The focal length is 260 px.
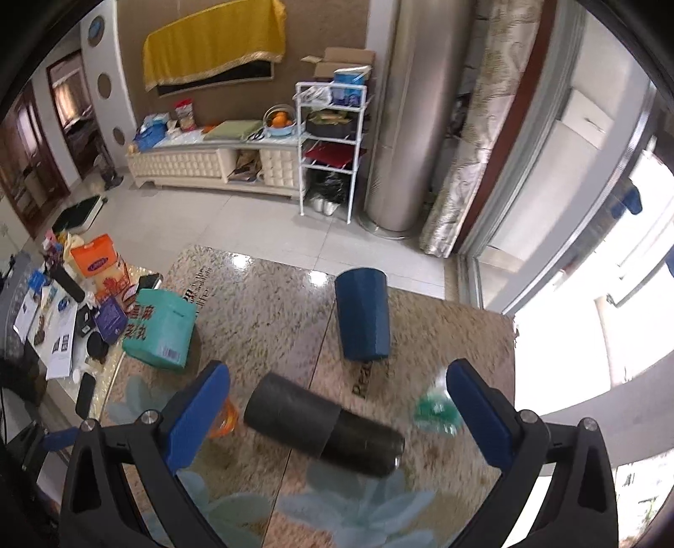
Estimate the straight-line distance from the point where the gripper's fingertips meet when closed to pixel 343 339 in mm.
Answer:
208

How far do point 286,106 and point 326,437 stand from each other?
1.69 meters

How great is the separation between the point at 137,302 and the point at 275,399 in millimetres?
219

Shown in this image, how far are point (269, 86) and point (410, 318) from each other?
166.9 cm

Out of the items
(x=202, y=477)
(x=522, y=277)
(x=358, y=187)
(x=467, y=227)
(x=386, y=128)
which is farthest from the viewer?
(x=358, y=187)

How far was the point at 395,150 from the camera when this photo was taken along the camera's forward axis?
1127 millimetres

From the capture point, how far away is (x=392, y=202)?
137.5cm

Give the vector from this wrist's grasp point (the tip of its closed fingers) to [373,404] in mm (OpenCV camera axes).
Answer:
(43, 115, 181)

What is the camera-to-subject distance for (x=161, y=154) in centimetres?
144.0

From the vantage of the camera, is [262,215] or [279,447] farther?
[262,215]

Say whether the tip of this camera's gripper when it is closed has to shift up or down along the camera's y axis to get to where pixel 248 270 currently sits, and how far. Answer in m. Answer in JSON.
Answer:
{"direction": "up", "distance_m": 0.065}

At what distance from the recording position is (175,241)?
1.40 meters

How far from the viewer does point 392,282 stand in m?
1.31

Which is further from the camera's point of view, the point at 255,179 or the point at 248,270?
the point at 255,179

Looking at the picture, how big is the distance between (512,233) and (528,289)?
2.245 ft

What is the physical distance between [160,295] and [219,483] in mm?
254

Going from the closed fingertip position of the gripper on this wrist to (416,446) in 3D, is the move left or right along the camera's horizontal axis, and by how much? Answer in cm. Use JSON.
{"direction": "right", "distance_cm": 9.8}

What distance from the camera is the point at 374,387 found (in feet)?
1.06

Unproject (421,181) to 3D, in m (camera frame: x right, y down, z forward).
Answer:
(0.435, -0.561, 1.255)

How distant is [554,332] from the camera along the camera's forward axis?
121.1 centimetres

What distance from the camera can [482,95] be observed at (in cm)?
69.0

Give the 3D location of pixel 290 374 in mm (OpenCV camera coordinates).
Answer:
(-65, 115, 326)

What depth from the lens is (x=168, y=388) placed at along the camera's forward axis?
0.29m

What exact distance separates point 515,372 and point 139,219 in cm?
229.1

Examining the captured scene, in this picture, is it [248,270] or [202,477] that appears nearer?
[202,477]

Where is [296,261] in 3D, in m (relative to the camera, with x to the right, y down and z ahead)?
(-0.226, -0.137, 1.350)

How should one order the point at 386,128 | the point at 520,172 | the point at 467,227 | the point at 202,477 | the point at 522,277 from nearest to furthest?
the point at 202,477, the point at 522,277, the point at 520,172, the point at 386,128, the point at 467,227
